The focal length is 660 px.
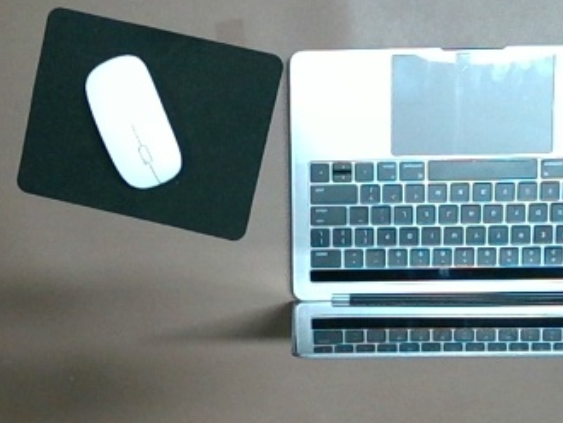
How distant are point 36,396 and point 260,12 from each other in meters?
0.395

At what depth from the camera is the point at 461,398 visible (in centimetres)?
58.5

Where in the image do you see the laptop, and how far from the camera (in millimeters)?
[471, 186], 565 millimeters

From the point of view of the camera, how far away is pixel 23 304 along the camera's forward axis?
22.93 inches

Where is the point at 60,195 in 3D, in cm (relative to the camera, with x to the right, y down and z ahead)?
(-19.4, -1.4, 57.4)

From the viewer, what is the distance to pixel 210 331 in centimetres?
58.3

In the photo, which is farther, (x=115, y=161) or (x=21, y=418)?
(x=21, y=418)

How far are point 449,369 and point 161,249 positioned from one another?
275mm

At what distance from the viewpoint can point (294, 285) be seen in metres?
0.575

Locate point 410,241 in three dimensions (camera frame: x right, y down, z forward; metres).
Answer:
(0.109, 0.026, 0.569)

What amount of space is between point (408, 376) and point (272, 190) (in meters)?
0.204

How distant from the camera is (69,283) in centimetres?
58.1

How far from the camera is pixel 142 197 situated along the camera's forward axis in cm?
57.3

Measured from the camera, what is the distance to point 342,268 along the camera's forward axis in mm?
573

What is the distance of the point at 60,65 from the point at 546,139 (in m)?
0.417

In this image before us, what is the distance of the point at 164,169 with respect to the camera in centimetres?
55.7
